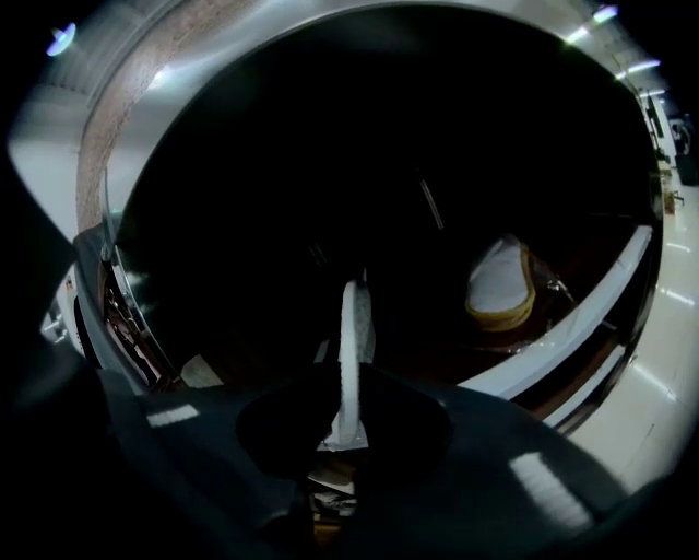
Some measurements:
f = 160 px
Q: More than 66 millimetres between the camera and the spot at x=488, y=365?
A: Yes
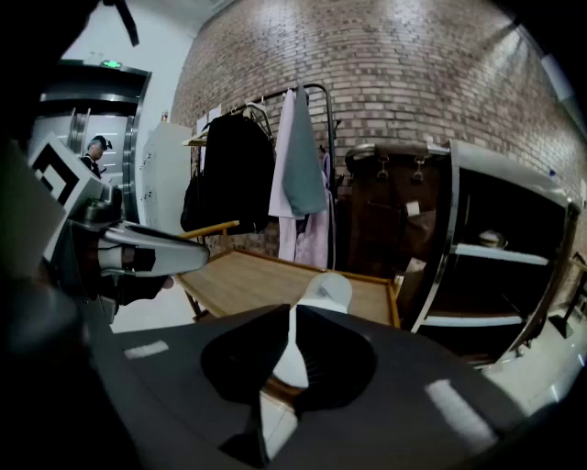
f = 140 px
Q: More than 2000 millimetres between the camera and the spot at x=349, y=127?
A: No
